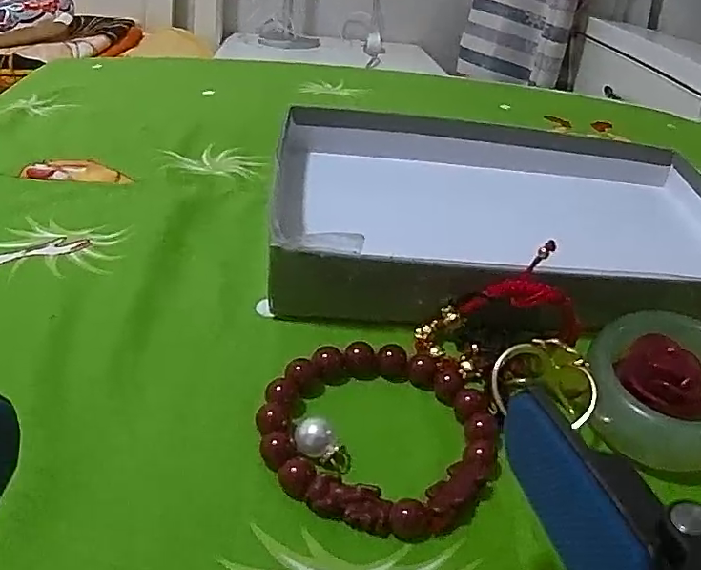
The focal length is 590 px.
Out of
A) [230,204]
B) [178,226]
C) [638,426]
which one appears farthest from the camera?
[230,204]

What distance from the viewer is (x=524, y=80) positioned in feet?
3.811

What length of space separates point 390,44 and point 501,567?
146.3 cm

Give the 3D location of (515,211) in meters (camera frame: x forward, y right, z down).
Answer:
(0.337, 0.098, -0.042)

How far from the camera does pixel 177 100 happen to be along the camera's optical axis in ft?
1.464

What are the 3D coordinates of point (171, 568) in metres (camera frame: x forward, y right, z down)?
(0.144, -0.046, 0.079)

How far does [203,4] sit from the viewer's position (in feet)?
4.415

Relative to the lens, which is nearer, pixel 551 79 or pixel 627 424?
pixel 627 424

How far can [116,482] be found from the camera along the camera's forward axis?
0.163m

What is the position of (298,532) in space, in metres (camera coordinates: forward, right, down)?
(0.161, -0.013, 0.072)

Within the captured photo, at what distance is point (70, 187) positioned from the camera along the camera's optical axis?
1.003 ft

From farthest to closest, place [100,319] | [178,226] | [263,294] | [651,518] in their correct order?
[178,226]
[263,294]
[100,319]
[651,518]

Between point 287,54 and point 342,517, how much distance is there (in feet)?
4.048

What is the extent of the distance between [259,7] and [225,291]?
1.362m

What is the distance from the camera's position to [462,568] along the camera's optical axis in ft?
0.511

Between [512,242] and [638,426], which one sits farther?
[512,242]

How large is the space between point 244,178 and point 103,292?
130 millimetres

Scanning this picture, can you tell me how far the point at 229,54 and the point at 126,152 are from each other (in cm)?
98.3

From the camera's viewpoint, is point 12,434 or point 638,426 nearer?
point 12,434

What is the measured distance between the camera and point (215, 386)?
20.4cm

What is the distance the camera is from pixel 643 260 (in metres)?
0.310

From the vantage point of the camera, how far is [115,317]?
224 mm

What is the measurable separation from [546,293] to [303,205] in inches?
5.75
